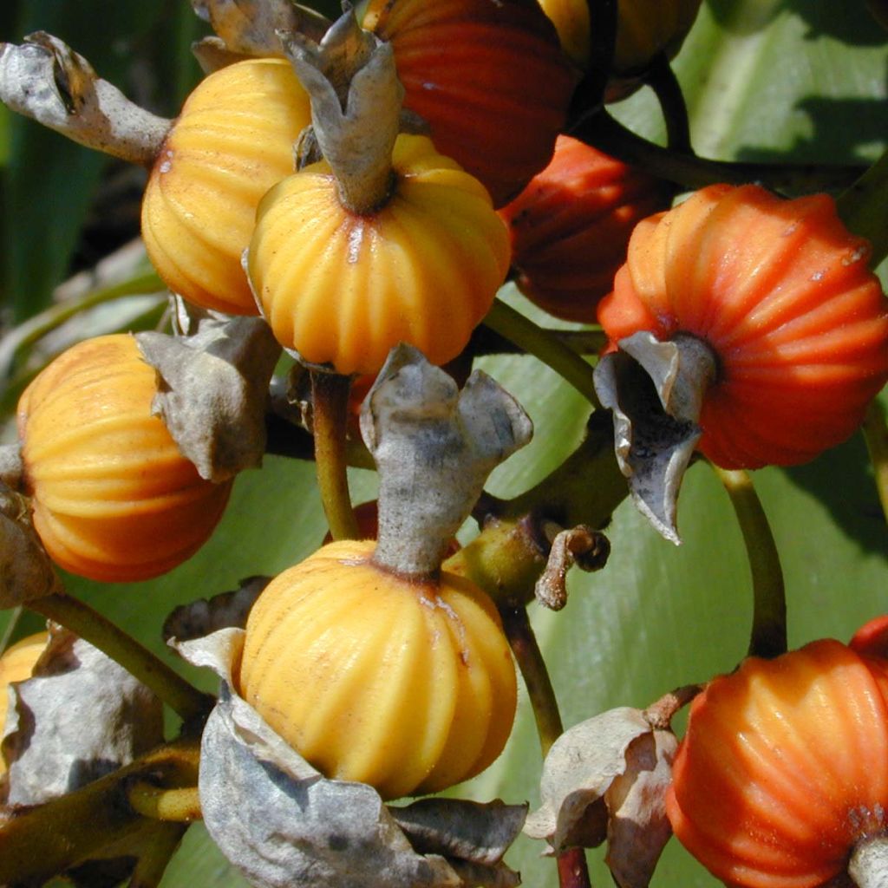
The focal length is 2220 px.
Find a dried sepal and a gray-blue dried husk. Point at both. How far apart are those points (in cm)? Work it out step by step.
Dried sepal: at (434, 453), depth ≈ 16.3 cm
Gray-blue dried husk: at (656, 415), depth ≈ 17.1 cm
Gap across the image ≈ 1.7 cm
Depth gap = 17.1 - 16.3 = 0.8 cm
Total distance = sqrt(gap across the image^2 + depth gap^2) = sqrt(1.7^2 + 0.8^2) = 1.9 cm
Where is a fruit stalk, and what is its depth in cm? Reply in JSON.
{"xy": [332, 452], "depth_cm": 18.0}
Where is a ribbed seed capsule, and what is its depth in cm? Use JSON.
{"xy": [380, 671], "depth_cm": 16.0}
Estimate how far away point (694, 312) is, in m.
0.181
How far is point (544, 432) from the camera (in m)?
0.268
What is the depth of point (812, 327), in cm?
17.9
